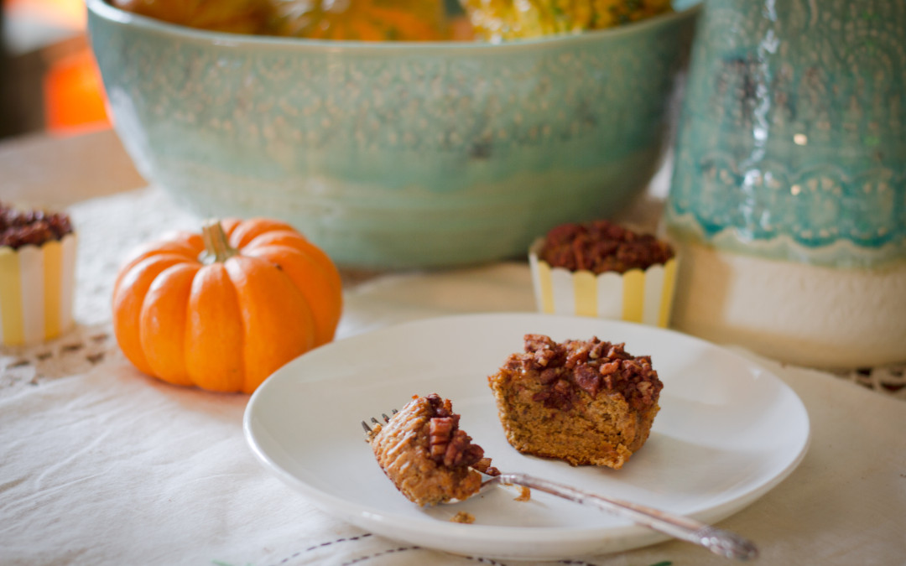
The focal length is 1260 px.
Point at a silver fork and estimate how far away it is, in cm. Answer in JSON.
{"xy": [633, 512], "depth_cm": 37.7}
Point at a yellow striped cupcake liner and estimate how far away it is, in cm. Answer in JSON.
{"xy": [604, 291], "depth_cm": 50.9}
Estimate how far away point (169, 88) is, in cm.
55.4
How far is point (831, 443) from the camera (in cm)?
45.4
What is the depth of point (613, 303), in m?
0.512
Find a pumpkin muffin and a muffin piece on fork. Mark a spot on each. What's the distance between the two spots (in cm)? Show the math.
Pumpkin muffin: at (577, 399), depth ≈ 43.1 cm
Muffin piece on fork: at (428, 453), depth ≈ 40.2 cm
Difference across the image ≈ 5.2 cm
Depth difference = 43.1 - 40.2 = 2.9 cm
Straight-line distance = √(difference across the image² + depth difference²) = √(5.2² + 2.9²) = 6.0 cm
